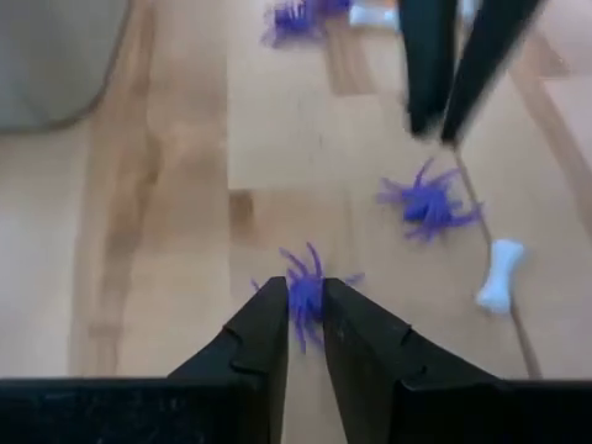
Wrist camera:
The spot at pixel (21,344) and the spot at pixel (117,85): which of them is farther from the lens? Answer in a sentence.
Between the spot at pixel (21,344) and the spot at pixel (117,85), the more distant from the lens is the spot at pixel (117,85).
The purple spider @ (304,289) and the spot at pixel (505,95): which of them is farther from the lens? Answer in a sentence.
Between the purple spider @ (304,289) and the spot at pixel (505,95), the more distant from the lens is the spot at pixel (505,95).
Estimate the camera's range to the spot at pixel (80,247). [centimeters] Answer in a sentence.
Along the camera's viewing axis, the spot at pixel (80,247) is 13 centimeters out.
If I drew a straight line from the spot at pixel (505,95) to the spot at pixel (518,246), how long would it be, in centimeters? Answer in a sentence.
The spot at pixel (505,95) and the spot at pixel (518,246) are 7 centimeters apart.
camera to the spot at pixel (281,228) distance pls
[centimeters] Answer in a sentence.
Along the camera's viewing axis, the spot at pixel (281,228) is 14 centimeters out.
